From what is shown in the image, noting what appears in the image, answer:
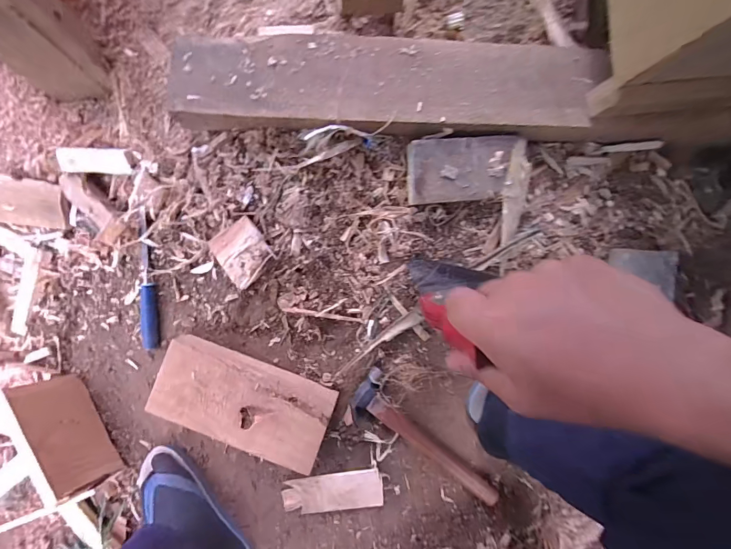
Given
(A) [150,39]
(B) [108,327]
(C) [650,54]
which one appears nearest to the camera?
(C) [650,54]

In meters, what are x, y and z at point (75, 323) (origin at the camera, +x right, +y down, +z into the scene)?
(-0.520, 0.087, 0.699)

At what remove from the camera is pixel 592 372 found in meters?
0.178

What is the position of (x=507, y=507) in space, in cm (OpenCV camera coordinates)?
(23.5, 38.6, 64.6)

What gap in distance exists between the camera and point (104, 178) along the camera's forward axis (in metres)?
0.688

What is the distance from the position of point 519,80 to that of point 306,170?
34.0 centimetres

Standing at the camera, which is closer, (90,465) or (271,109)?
(271,109)

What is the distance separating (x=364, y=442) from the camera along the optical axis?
0.635 meters

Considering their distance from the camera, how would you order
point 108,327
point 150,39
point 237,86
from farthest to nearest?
point 108,327
point 150,39
point 237,86

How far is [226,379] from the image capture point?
0.578m

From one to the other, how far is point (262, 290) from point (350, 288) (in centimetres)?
13.7

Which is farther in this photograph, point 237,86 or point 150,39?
point 150,39

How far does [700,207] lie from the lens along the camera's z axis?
0.639 metres

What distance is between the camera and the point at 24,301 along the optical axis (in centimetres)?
71.7

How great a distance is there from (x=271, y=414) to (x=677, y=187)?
748 mm

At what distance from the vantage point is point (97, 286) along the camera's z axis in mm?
691

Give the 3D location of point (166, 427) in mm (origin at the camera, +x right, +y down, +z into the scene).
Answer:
(-338, 261, 663)

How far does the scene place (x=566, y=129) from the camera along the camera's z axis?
1.869 ft

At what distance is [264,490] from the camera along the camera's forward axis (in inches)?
24.76

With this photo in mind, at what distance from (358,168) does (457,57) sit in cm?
20.9

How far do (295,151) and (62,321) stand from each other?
517mm

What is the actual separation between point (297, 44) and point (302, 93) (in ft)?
0.220

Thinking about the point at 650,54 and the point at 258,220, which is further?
the point at 258,220
